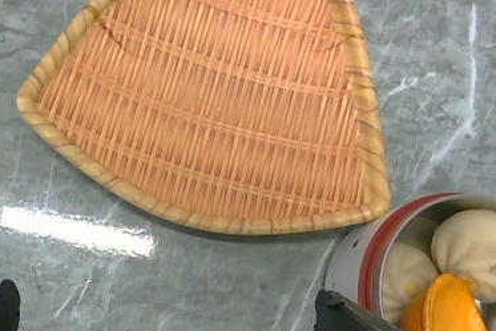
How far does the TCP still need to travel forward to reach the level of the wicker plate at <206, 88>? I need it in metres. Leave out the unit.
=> 0.215
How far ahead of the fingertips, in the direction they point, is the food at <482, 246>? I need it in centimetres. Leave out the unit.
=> 9.7
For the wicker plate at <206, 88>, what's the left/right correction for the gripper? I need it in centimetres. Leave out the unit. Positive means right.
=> +1.7
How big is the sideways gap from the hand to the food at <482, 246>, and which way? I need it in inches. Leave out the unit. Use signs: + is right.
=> +6.6
